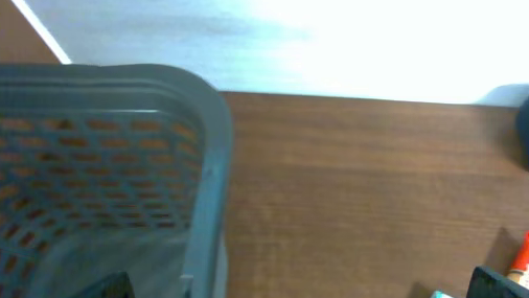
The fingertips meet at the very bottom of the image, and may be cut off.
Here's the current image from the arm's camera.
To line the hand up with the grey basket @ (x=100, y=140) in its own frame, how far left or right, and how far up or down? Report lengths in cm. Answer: 17.4 centimeters left; 3.4 centimeters down
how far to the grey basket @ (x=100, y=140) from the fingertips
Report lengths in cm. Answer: 26.7 centimeters
